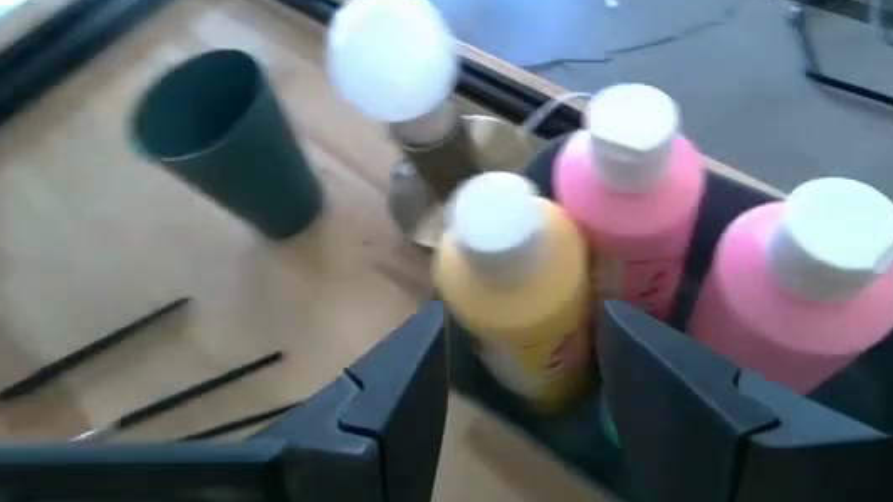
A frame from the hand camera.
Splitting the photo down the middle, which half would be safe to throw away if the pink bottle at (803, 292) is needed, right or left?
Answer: left
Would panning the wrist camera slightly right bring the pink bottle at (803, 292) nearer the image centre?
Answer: yes
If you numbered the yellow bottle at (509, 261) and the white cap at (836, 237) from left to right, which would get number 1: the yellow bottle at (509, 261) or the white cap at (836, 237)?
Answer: the yellow bottle
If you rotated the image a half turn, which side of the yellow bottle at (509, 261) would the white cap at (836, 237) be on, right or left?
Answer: left
